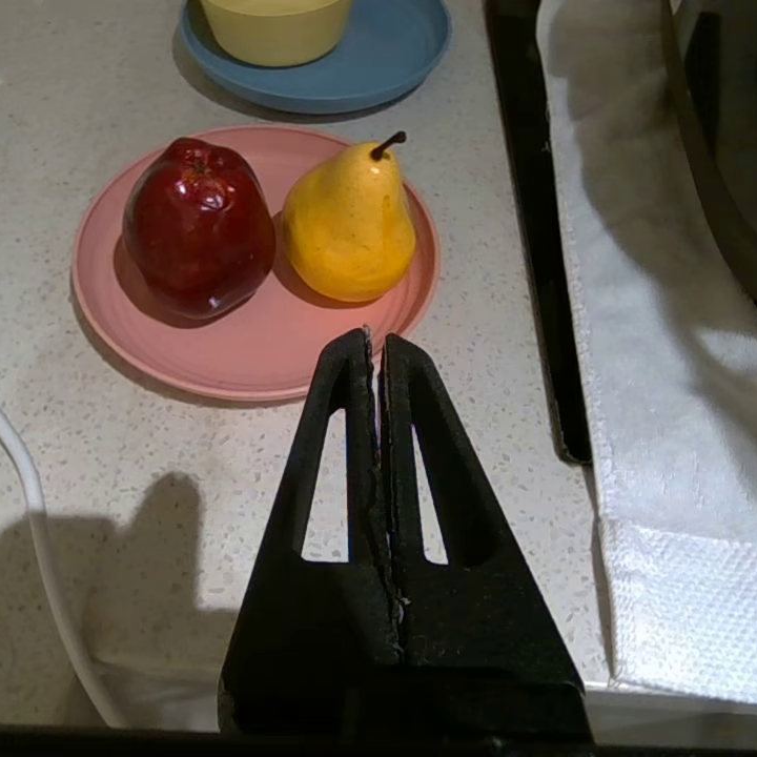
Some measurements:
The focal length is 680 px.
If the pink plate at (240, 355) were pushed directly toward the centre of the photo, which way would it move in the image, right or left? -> right
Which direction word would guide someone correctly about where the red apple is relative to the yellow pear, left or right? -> left
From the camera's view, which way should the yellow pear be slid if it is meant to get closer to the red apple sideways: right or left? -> left
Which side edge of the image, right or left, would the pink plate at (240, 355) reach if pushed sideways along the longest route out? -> right
